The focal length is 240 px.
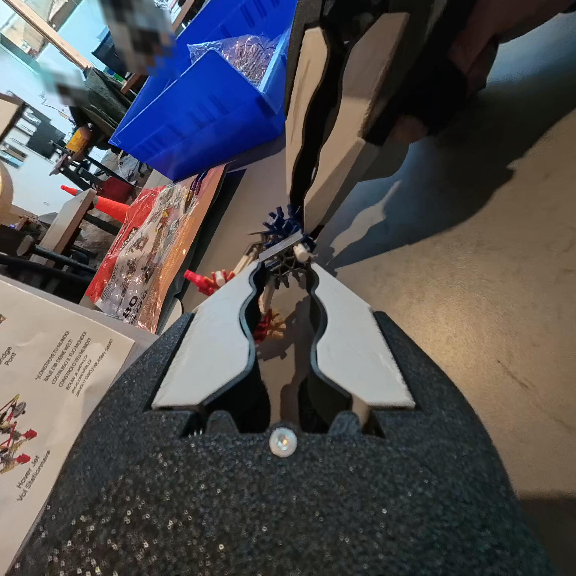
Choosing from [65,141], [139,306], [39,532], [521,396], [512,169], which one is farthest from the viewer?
[65,141]

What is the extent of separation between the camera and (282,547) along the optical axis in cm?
3.8

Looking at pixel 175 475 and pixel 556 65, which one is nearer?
pixel 175 475

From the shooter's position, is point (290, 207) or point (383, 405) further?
point (290, 207)

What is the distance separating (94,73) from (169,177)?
11.644 feet

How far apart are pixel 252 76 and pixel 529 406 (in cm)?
41.1

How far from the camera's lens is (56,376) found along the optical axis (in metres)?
0.122

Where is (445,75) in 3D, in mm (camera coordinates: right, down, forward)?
(67, -90, 102)

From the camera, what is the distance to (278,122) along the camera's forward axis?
280 millimetres

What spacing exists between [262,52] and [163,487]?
444 mm

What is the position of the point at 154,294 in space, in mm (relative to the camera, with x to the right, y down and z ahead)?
(-155, 7, 280)

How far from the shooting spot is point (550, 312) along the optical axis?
0.105 metres

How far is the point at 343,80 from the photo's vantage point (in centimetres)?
11.2

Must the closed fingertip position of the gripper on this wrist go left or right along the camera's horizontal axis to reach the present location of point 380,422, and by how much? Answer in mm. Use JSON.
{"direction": "right", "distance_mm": 22}

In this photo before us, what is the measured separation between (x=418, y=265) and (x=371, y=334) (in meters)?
0.083

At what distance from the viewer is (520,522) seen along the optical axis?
0.044 meters

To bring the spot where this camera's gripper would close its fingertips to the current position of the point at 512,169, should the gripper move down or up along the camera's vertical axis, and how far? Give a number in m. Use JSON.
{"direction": "up", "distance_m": 0.051}

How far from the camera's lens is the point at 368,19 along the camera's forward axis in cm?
11.8

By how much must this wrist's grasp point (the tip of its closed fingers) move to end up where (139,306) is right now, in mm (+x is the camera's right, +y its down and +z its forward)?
(-192, 39, 161)

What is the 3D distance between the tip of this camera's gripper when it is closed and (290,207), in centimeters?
3.8

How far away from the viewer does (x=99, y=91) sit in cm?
269.7

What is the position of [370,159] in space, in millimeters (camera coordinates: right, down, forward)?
(40, -63, 118)

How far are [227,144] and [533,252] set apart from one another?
0.339m

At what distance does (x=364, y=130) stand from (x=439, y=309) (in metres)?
0.096

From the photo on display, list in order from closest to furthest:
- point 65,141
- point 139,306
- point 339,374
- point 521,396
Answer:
point 339,374 < point 521,396 < point 139,306 < point 65,141

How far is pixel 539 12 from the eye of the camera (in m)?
0.120

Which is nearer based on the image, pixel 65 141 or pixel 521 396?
pixel 521 396
